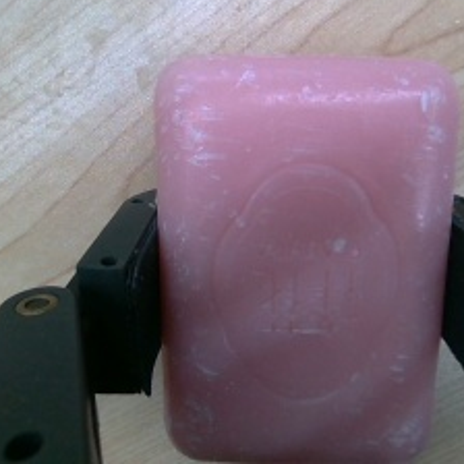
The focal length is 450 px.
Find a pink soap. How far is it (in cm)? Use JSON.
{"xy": [307, 141], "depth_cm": 6.6}
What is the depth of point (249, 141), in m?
0.067
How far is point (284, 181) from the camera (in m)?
0.067
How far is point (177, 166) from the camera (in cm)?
6.9
